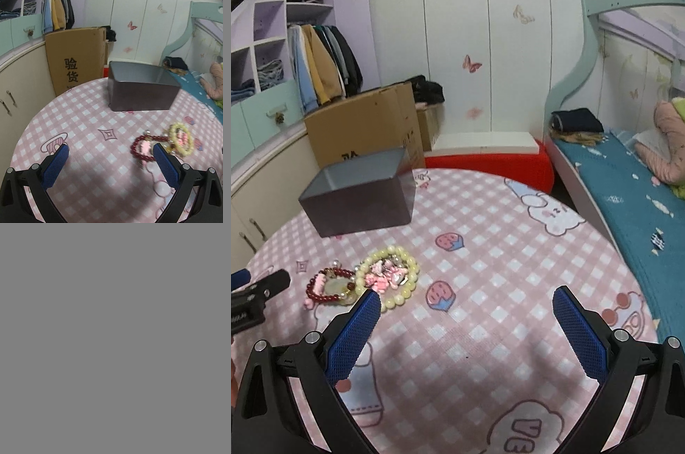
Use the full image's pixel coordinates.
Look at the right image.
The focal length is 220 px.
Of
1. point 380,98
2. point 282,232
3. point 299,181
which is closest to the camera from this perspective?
point 282,232

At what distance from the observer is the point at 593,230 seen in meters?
0.224

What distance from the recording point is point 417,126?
1030 mm

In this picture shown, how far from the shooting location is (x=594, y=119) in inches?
40.56

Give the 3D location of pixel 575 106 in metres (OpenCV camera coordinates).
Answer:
(0.818, -0.862, 1.187)

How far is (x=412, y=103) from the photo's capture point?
0.930 meters

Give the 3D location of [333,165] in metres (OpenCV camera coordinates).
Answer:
(-0.195, -0.097, 0.291)

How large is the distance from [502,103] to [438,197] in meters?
1.314

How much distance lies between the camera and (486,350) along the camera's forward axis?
0.148 meters

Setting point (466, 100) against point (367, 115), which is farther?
point (466, 100)

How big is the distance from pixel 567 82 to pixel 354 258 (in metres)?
1.574

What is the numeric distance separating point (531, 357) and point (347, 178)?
0.342 meters

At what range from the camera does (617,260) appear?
0.188 meters

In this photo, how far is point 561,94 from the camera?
1144 mm

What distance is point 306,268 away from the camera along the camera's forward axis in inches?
8.94

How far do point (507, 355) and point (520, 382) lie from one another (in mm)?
25

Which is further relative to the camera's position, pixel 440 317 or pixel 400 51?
pixel 400 51
